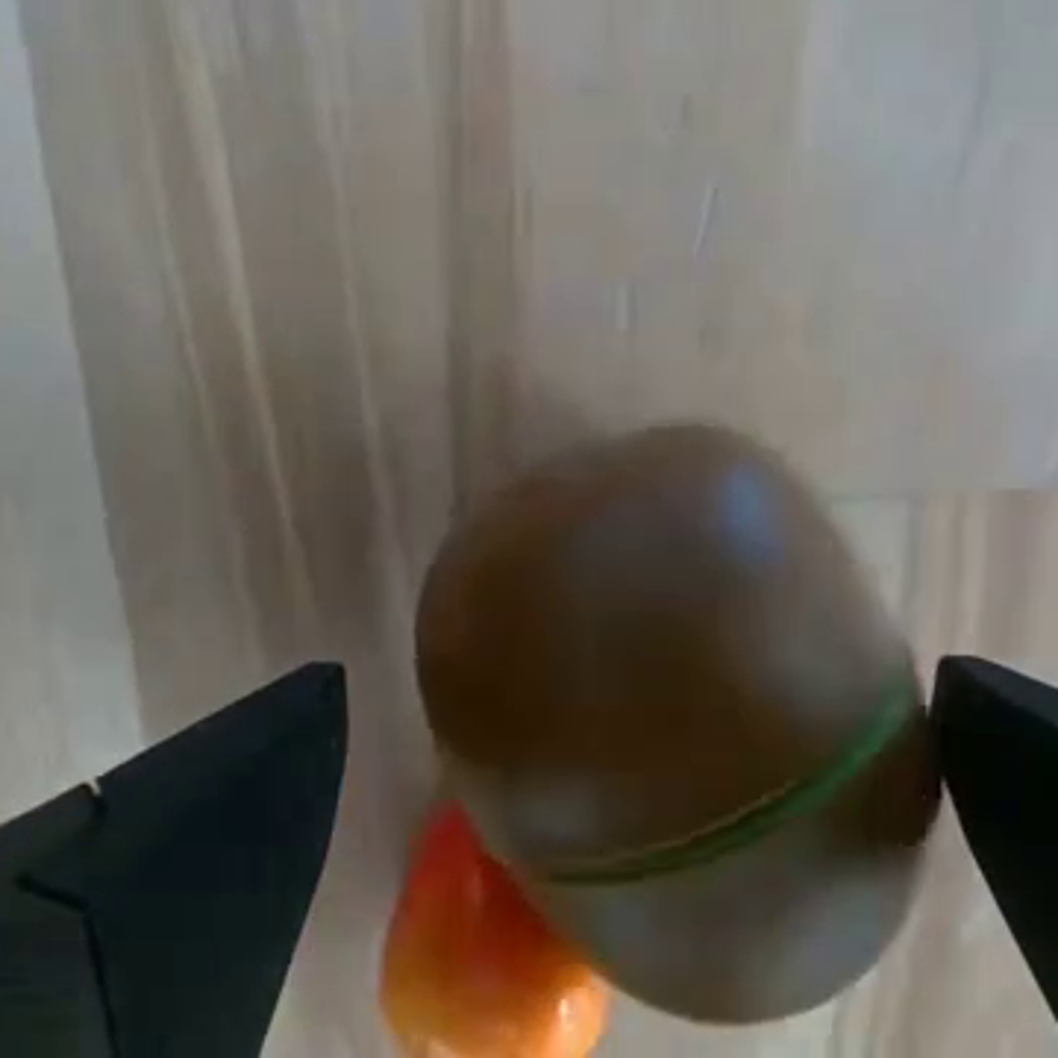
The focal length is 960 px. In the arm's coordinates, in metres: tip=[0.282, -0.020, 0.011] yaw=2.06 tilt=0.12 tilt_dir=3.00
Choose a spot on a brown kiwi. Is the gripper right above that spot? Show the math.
Brown kiwi: pixel (703, 771)
Where the gripper would land: (660, 694)
Gap right in the picture ≈ 0.001 m
Gap up in the picture ≈ 0.000 m
Picture right, in the arm's axes = (cos(yaw), sin(yaw)) = (cos(2.06), sin(2.06)) = (-0.470, 0.883)
Picture up, in the arm's axes = (-sin(yaw), cos(yaw)) = (-0.883, -0.470)
Move = gap right · picture right + gap up · picture up = 0.001 · (-0.470, 0.883) + 0.000 · (-0.883, -0.470) = (0.000, 0.001) m
New position = tip + move = (0.282, -0.020) + (0.000, 0.001) = (0.282, -0.019) m
Length of the move = √(0.000² + 0.001²) = 0.001 m
Lined up (within 0.02 m)? 0.001 < 0.02, so yes
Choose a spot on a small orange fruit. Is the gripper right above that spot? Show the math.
Small orange fruit: pixel (480, 947)
Where the gripper would land: (660, 694)
Gap right in the picture ≈ -0.021 m
Gap up in the picture ≈ -0.033 m
Picture right, in the arm's axes = (cos(yaw), sin(yaw)) = (cos(2.06), sin(2.06)) = (-0.470, 0.883)
Picture up, in the arm's axes = (-sin(yaw), cos(yaw)) = (-0.883, -0.470)
Move = gap right · picture right + gap up · picture up = -0.021 · (-0.470, 0.883) + (-0.033) · (-0.883, -0.470) = (0.039, -0.003) m
New position = tip + move = (0.282, -0.020) + (0.039, -0.003) = (0.321, -0.023) m
Length of the move = √(0.039² + (-0.003)²) = 0.039 m
Lined up (within 0.02 m)? 0.039 ≥ 0.02, so no
